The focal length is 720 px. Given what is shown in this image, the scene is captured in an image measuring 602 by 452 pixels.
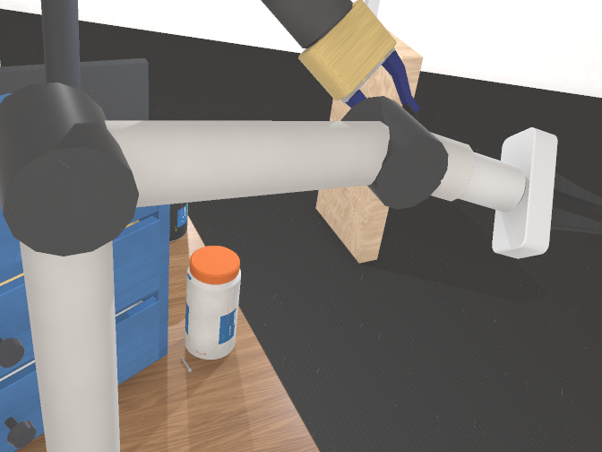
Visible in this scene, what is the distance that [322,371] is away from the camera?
6.726ft

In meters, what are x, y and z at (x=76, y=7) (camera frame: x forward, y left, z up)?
(0.862, 0.265, 0.258)

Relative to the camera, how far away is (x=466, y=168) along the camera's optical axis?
2.082 ft

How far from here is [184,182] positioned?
457mm

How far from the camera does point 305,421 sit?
6.232 feet

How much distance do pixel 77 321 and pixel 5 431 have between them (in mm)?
349

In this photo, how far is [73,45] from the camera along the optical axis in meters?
0.882

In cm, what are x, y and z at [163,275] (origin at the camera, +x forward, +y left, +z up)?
(83.6, 15.8, -5.7)

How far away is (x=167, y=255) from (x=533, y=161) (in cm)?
41.0

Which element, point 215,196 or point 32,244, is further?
point 215,196

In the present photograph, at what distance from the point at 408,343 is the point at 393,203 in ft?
5.321

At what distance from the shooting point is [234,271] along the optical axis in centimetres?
84.8

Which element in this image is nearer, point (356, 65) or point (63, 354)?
point (63, 354)

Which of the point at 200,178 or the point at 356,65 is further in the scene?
the point at 356,65

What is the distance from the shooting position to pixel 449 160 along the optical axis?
629mm

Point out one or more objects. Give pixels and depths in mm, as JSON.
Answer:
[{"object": "jar", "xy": [211, 302], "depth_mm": 856}]

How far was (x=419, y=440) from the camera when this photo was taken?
189.1cm

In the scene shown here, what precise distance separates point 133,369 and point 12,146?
0.512 metres
